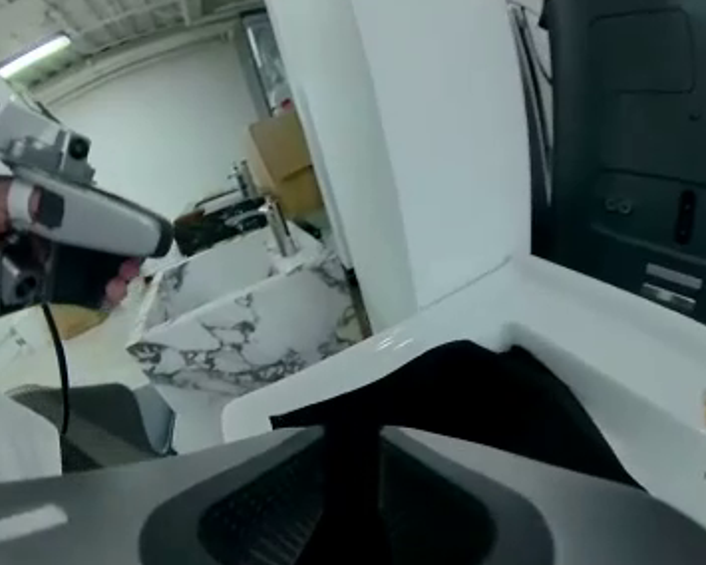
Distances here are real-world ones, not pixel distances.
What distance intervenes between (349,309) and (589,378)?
1.609 feet

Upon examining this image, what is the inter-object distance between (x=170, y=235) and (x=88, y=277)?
74 millimetres

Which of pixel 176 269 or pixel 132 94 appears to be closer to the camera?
pixel 176 269

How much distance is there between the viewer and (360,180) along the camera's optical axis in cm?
40.2

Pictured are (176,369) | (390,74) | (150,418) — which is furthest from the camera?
(150,418)

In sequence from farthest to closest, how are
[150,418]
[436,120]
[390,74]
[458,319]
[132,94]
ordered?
[132,94] → [150,418] → [458,319] → [436,120] → [390,74]

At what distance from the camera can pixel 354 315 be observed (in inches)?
27.24

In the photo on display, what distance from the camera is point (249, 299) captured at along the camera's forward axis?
1.879 ft

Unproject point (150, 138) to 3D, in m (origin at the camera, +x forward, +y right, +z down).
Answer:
(2.884, -2.321, -1.652)

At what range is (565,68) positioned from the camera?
0.407 meters

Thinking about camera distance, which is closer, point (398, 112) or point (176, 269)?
point (398, 112)

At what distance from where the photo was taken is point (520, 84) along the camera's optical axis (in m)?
0.350

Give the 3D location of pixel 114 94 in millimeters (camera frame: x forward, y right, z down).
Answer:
(2535, -2684, -2116)

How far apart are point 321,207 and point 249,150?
46.8 cm

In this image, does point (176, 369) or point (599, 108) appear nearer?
point (599, 108)

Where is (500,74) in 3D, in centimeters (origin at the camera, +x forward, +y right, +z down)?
(33.2, 19.6, -27.8)

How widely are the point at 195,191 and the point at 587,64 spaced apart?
148.63 inches

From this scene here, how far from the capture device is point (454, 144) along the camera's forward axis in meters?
0.340

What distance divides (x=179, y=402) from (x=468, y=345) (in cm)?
60.0

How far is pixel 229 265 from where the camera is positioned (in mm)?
957

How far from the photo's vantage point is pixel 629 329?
10.68 inches

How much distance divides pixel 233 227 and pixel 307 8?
120.2 centimetres

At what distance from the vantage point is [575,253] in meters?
0.539
